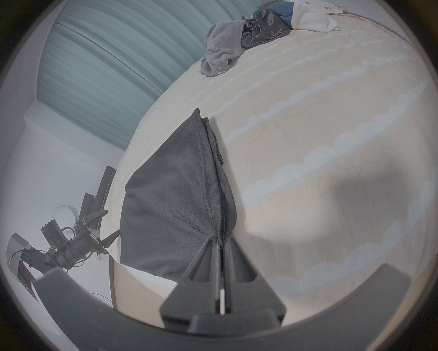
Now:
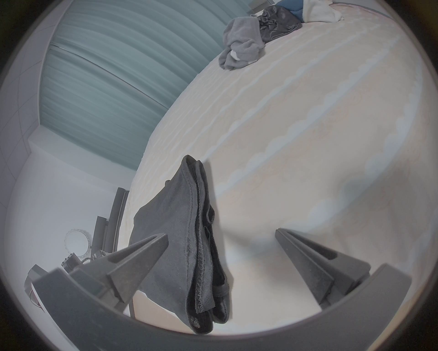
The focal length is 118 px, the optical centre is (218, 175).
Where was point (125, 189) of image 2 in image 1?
[113, 168]
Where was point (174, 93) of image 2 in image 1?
[171, 78]
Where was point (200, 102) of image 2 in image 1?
[176, 104]
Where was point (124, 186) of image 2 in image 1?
[113, 165]
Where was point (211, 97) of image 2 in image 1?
[183, 103]
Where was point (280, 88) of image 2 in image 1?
[214, 114]
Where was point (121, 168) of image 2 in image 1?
[112, 147]
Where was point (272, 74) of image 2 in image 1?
[221, 95]
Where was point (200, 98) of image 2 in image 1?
[179, 99]
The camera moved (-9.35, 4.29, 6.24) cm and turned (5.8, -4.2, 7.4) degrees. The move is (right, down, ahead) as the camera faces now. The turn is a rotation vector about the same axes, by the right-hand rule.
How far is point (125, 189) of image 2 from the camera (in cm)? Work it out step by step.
Match in image 1: (113, 168)
Lens distortion: too large to triangulate
Depth by eye ≈ 194.9 cm
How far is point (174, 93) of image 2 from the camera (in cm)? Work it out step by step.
Match in image 1: (171, 78)
Lens distortion: too large to triangulate
Depth by eye ≈ 121.5 cm
